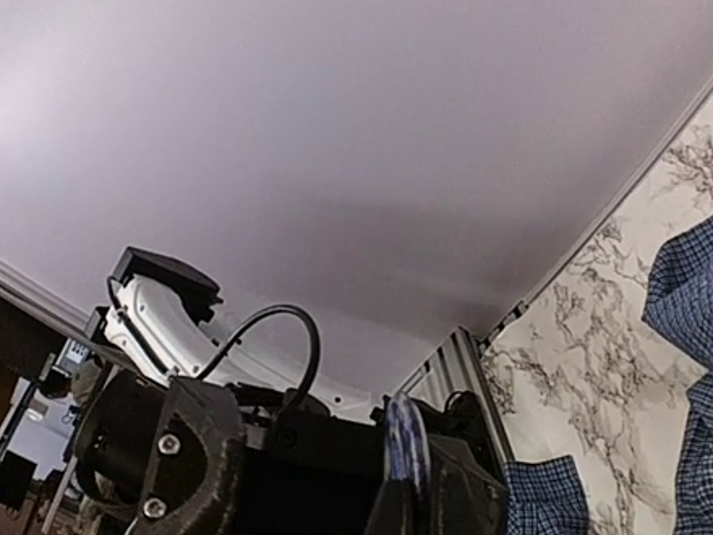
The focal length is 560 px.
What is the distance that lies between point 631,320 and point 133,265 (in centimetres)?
47.2

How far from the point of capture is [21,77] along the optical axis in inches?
21.89

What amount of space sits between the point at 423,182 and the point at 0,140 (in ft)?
1.755

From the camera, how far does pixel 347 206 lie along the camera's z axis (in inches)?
26.22

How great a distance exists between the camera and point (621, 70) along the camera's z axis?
590 millimetres

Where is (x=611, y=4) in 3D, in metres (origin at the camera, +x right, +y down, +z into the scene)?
(0.293, -0.302, 0.548)

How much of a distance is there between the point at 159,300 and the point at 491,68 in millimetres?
425

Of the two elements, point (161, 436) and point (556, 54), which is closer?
point (161, 436)

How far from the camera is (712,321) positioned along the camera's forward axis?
302 mm

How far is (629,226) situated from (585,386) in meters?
0.188

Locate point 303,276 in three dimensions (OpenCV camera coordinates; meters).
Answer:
(-0.067, 0.012, 0.712)

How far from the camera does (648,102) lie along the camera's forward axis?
0.610 meters

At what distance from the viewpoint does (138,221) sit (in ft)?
2.167

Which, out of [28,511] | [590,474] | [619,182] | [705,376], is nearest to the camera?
[705,376]

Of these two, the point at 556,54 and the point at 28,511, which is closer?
the point at 556,54

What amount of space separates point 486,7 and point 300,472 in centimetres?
52.9

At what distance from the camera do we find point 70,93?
1.878ft

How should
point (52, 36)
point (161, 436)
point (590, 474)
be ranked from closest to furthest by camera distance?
point (161, 436)
point (590, 474)
point (52, 36)

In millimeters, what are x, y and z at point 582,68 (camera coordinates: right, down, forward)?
(263, -230, 588)

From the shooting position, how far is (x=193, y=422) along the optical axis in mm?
155

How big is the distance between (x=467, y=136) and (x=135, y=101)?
38.6 cm

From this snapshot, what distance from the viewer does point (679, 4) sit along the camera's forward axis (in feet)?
1.796

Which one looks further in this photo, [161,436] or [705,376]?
[705,376]
